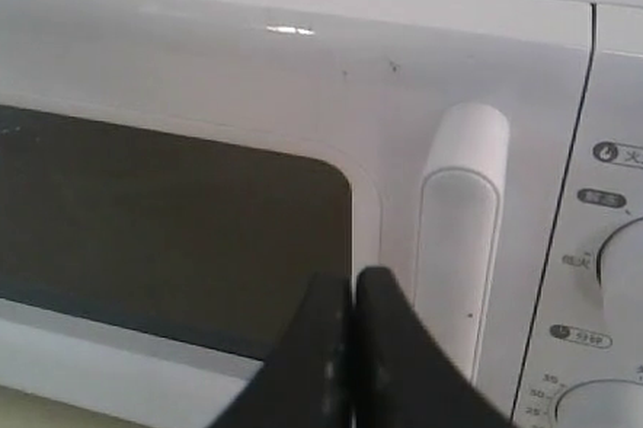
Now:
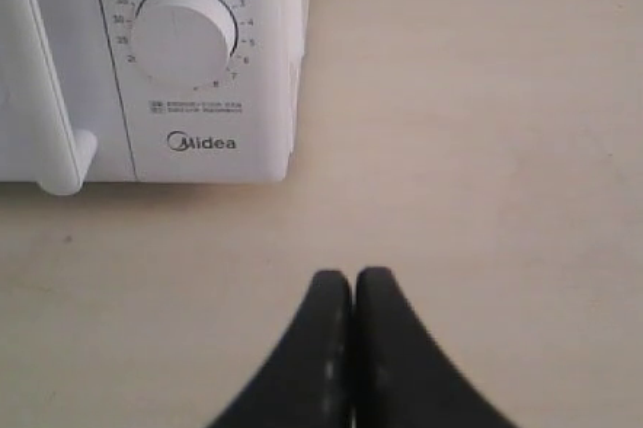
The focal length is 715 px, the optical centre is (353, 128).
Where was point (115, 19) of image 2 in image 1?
[533, 392]
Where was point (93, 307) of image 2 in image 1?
out of view
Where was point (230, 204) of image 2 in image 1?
out of view
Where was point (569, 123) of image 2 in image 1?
out of view
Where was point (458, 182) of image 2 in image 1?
out of view
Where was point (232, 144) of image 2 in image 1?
out of view
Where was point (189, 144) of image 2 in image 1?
out of view
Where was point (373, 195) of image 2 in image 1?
out of view
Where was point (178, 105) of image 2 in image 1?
out of view
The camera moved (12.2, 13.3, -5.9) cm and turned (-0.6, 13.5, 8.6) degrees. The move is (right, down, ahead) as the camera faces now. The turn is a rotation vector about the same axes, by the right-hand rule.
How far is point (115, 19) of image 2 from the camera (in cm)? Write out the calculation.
Same point in image 1: (533, 392)
Lens distortion: small
Corrected for the turn = (533, 392) rotated by (0.6, -13.5, -8.6) degrees = (396, 358)
Parallax in y = 358 - 19 = 339 px
Pixels from centre = 358 - 128 = 230 px
Depth = (focal length × move down - pixels from centre × move ahead) / parallax = (715 × 13.3 - 230 × (-5.9)) / 339 = (9509.5 - (-1357)) / 339 = 10866.5 / 339 = 32.1 cm
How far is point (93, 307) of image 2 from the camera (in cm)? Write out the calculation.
Same point in image 1: out of view, so can't triangulate
Depth ≈ 33.1 cm
